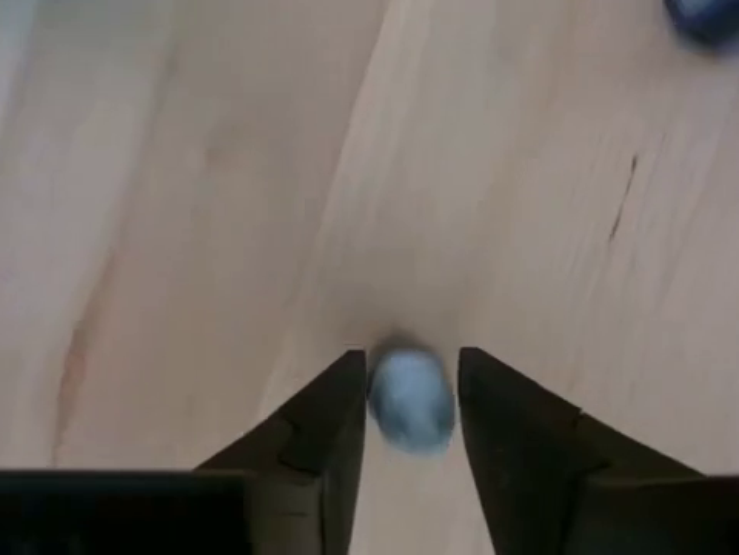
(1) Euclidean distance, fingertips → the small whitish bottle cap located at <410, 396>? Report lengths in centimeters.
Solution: 0.6 cm
